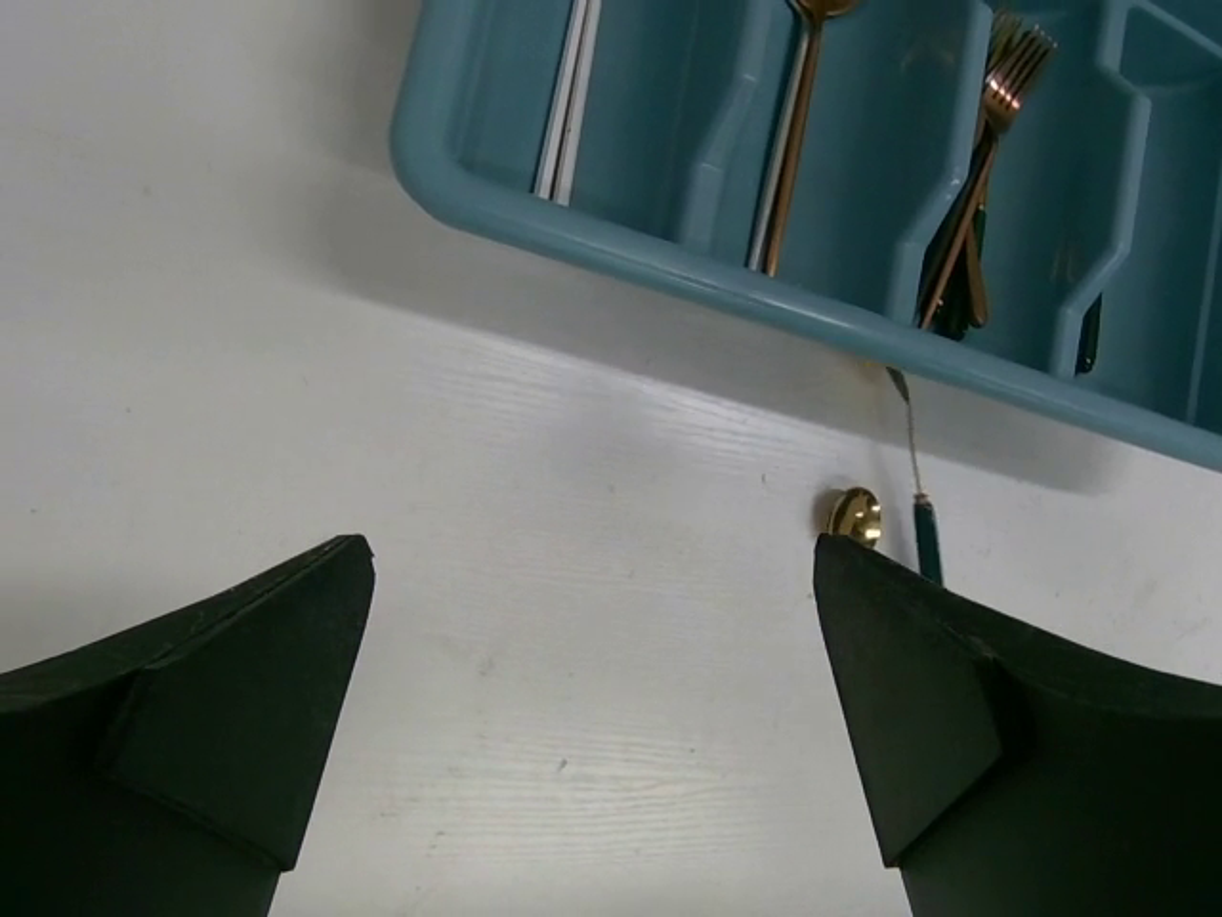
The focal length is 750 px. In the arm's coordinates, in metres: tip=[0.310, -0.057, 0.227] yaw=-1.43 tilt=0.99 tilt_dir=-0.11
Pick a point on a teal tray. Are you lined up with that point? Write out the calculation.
Teal tray: pixel (1104, 199)
Spot straight below the gripper: (442, 526)
Gap right in the image ≈ 0.350 m
Gap up in the image ≈ 0.178 m
Image right, in the arm's axes = (cos(yaw), sin(yaw)) = (cos(-1.43), sin(-1.43)) = (0.140, -0.990)
Image up, in the arm's axes = (-sin(yaw), cos(yaw)) = (0.990, 0.140)
Move = gap right · image right + gap up · image up = 0.350 · (0.140, -0.990) + 0.178 · (0.990, 0.140) = (0.225, -0.322) m
Goal = tip + move = (0.310, -0.057) + (0.225, -0.322) = (0.535, -0.379) m
Distance to move = √(0.225² + (-0.322)²) = 0.393 m
Lined up (within 0.02 m)? 0.393 ≥ 0.02, so no
